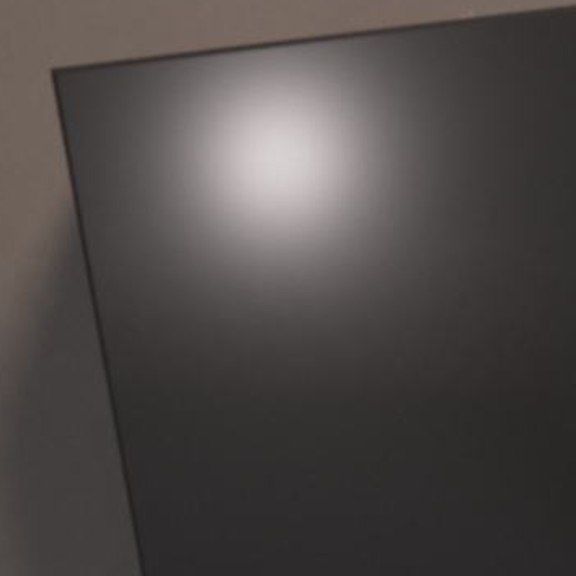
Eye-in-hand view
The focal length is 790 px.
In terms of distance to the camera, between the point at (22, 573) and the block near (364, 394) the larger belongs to the point at (22, 573).
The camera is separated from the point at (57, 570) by 5.0 inches.
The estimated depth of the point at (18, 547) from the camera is 5.0 inches.
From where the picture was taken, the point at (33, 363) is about 4.7 inches away.
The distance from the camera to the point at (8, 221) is 4.6 inches.
